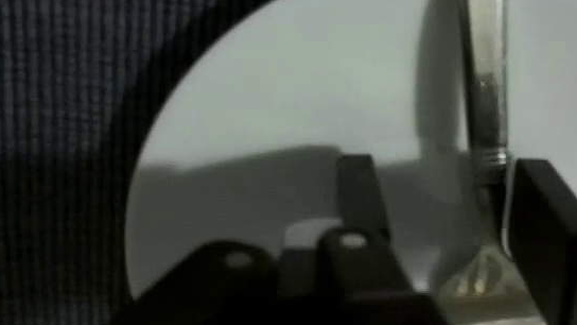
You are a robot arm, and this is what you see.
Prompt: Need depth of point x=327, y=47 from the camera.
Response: 160 millimetres

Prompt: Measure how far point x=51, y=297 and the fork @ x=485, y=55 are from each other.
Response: 123 millimetres

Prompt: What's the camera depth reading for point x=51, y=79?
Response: 177 millimetres

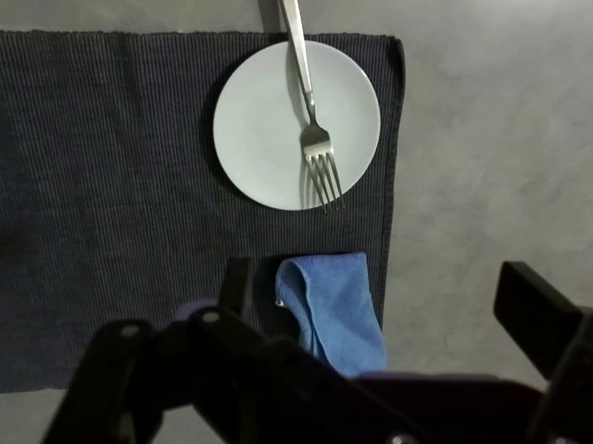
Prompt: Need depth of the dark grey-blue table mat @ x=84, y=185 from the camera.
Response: 375 millimetres

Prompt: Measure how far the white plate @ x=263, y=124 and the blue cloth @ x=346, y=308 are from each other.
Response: 185 millimetres

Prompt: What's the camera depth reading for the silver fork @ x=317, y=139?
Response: 376 millimetres

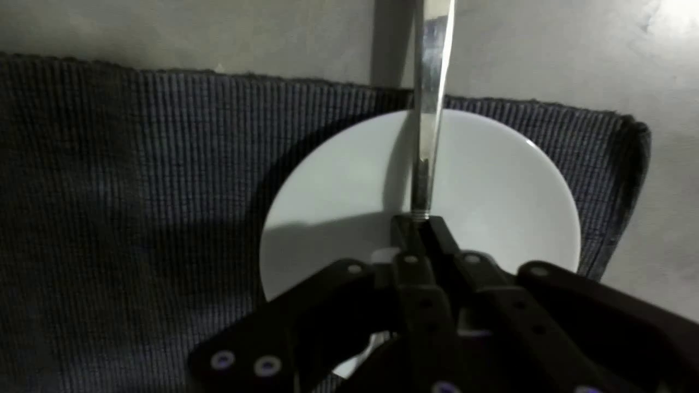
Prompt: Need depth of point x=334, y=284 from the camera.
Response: 111 millimetres

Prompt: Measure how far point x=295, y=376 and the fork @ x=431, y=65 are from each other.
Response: 110 millimetres

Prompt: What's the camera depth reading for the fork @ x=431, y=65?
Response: 143 millimetres

